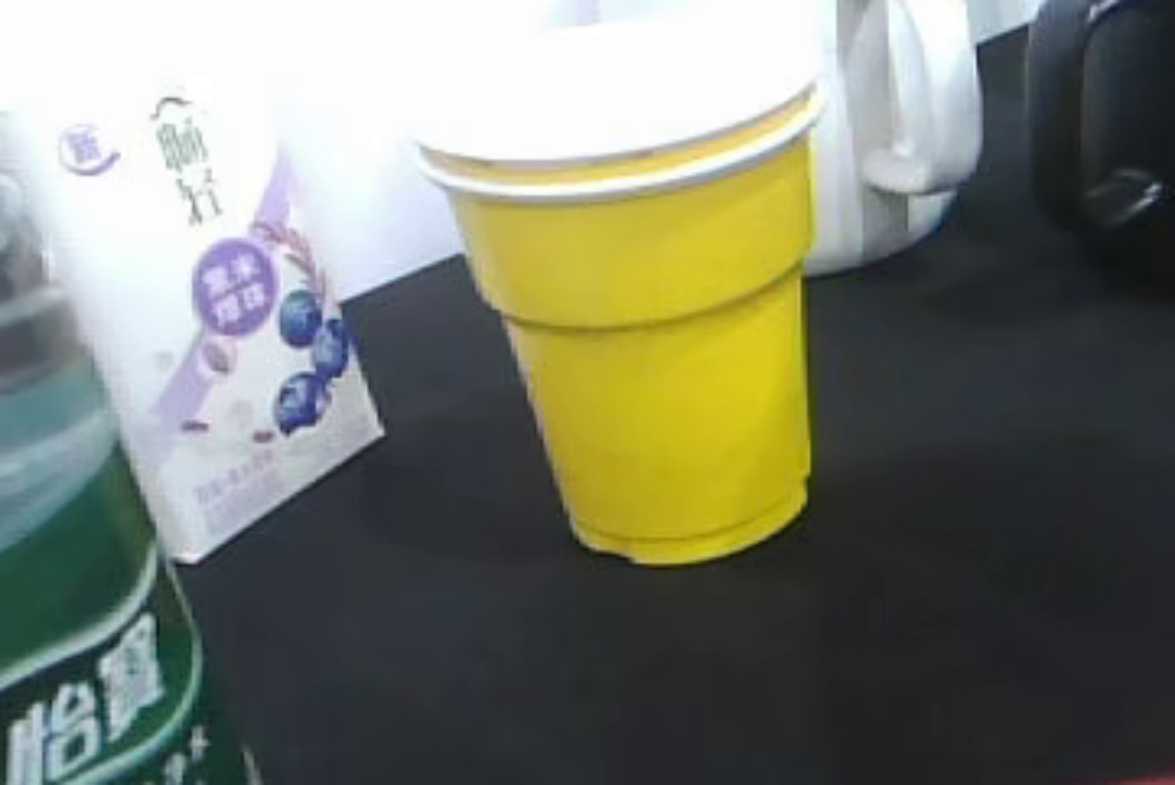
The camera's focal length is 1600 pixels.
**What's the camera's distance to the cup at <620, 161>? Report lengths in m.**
0.249 m

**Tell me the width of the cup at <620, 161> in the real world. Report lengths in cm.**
5.5 cm

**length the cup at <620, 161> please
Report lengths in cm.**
10.3 cm

